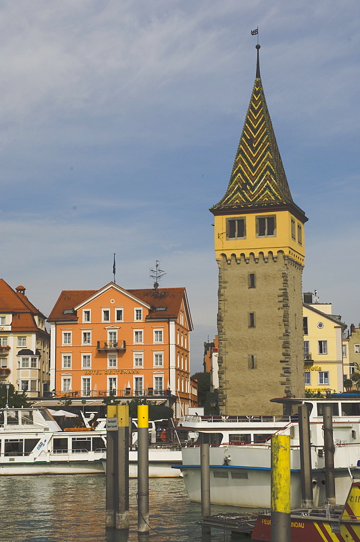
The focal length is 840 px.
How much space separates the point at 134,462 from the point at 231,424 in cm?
1124

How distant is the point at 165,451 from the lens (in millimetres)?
48938

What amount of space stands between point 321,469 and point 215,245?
32391 millimetres

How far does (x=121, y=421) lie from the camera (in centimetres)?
2472

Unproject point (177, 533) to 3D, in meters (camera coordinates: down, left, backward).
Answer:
(8.38, 0.07, -26.83)

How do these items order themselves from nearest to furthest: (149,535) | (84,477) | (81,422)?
(149,535), (84,477), (81,422)

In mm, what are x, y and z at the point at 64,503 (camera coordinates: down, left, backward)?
(9891, 4905, -35719)

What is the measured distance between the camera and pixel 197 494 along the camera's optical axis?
34906 mm

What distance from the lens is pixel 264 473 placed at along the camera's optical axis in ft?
107

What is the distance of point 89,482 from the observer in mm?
46438

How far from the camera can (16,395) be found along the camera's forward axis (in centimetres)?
7319

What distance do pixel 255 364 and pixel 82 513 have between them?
1134 inches

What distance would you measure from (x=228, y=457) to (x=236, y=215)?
31434mm

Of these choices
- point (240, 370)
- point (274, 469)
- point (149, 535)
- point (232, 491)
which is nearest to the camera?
point (274, 469)

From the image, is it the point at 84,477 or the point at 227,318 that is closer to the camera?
the point at 84,477

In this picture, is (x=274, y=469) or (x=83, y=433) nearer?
(x=274, y=469)

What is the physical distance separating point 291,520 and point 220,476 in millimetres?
12014

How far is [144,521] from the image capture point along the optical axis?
2495cm

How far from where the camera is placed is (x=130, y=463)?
47062 millimetres

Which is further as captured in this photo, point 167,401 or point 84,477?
point 167,401

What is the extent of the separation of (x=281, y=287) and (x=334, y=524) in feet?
129

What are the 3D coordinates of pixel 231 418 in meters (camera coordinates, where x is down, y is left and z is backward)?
(9.43, -3.32, -53.66)

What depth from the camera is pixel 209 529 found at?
2630 centimetres
